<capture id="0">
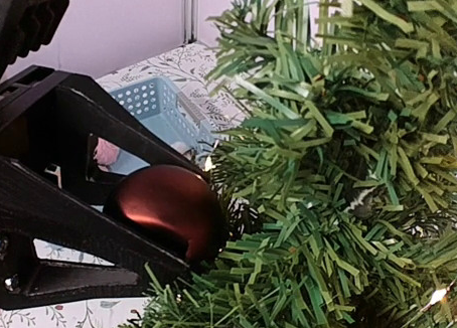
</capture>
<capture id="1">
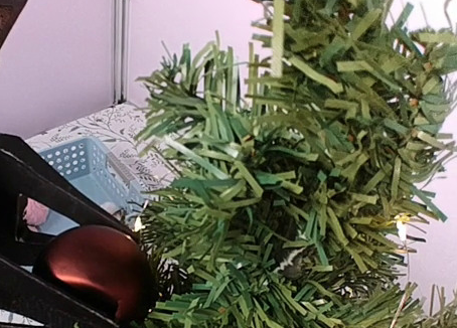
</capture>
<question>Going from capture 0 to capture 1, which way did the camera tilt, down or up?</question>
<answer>up</answer>
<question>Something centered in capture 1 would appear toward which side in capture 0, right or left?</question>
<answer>right</answer>
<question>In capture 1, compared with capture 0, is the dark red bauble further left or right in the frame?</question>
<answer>left</answer>
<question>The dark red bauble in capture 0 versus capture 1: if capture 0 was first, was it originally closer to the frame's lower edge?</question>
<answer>no</answer>
